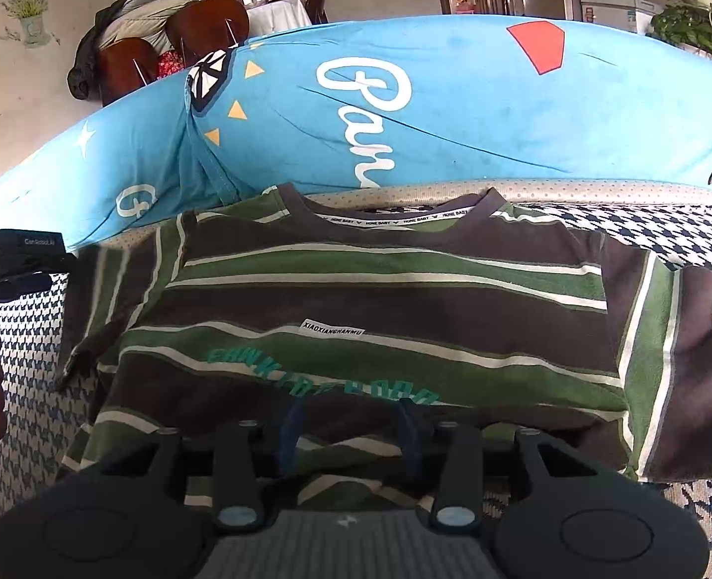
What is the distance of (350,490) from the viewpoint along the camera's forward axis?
0.157 m

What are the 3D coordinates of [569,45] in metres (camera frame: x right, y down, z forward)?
(0.207, -0.242, 0.257)

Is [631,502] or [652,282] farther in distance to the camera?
[652,282]

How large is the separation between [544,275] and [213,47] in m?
1.609

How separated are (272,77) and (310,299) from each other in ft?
0.758

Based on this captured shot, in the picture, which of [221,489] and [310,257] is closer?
[221,489]

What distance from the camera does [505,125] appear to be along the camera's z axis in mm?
303

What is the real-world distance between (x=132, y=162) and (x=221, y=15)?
1.278 meters

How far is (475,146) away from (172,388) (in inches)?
12.48

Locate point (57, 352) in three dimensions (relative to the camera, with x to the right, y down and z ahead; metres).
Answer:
(-0.302, 0.057, 0.281)

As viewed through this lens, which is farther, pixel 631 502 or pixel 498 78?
pixel 498 78

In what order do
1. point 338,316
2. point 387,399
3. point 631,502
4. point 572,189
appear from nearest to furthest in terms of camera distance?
point 631,502 < point 387,399 < point 338,316 < point 572,189

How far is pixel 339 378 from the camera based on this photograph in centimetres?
20.2

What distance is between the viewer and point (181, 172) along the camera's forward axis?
0.361 meters

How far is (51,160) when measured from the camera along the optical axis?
1.235 feet

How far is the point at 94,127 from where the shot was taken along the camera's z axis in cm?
35.6

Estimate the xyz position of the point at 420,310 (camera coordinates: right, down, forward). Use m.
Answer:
(0.039, 0.012, 0.223)

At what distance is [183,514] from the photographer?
0.165 feet

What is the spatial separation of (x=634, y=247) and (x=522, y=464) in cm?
24.8

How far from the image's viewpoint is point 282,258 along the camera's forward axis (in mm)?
281

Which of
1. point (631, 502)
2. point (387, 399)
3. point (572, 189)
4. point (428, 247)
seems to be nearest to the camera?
point (631, 502)

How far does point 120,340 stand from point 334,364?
17.8cm

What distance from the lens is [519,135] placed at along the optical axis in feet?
0.999
